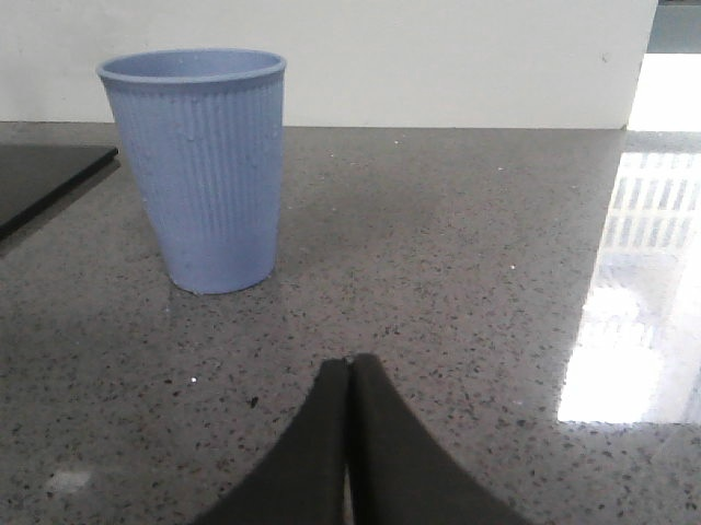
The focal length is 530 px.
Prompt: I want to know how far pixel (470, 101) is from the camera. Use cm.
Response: Depth: 52.9 centimetres.

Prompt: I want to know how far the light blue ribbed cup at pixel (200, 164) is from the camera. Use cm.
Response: Depth: 23.1 centimetres.

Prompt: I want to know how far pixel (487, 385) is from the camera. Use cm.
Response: Depth: 21.3 centimetres.

